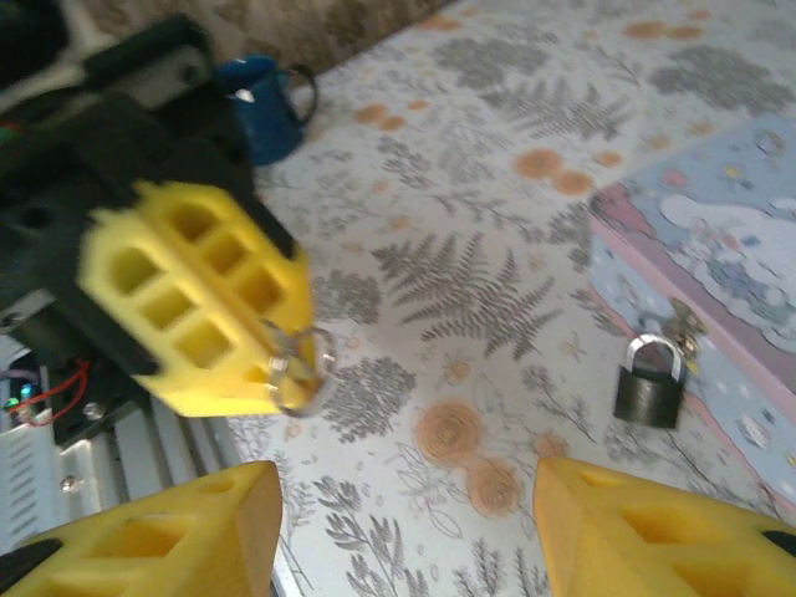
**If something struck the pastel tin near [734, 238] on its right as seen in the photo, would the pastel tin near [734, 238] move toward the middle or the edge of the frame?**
the middle

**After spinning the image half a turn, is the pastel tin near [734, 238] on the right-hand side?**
no

